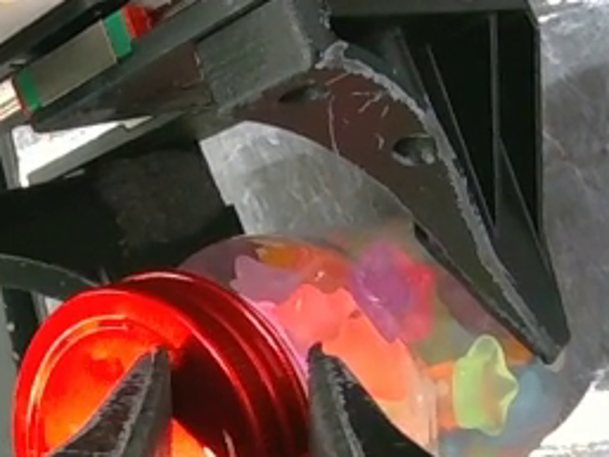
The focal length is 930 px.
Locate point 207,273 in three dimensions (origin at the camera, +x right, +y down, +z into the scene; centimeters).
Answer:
(-1.9, 0.9, 17.9)

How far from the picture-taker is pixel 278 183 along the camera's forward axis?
0.961 feet

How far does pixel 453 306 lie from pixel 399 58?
6.8 cm

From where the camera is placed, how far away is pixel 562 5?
25.0 cm

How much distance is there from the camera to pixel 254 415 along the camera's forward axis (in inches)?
5.53

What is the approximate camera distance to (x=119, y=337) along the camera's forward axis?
15.7cm

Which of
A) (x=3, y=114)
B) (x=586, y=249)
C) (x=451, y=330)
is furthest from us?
(x=586, y=249)

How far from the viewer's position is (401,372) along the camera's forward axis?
182 millimetres

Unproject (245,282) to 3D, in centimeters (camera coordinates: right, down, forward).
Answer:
(-1.1, 1.0, 17.3)

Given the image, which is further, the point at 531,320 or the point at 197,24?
the point at 531,320

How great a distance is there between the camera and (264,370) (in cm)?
14.6

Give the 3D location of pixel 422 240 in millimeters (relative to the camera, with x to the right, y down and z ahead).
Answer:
(24, 2, 190)

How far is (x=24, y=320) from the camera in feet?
1.157

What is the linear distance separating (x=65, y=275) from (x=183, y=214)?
0.046 meters

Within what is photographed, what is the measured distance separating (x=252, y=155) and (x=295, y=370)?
0.507 feet

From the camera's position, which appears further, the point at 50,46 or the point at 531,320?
the point at 531,320

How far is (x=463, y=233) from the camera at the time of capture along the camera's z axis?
0.183 meters

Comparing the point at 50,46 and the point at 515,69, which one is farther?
the point at 515,69

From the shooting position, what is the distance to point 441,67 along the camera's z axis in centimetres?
19.5

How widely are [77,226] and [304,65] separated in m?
0.101

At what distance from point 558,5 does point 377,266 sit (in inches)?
3.99

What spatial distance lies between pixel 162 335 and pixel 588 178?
0.463ft

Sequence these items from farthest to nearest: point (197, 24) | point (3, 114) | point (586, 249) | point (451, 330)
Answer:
1. point (586, 249)
2. point (451, 330)
3. point (3, 114)
4. point (197, 24)
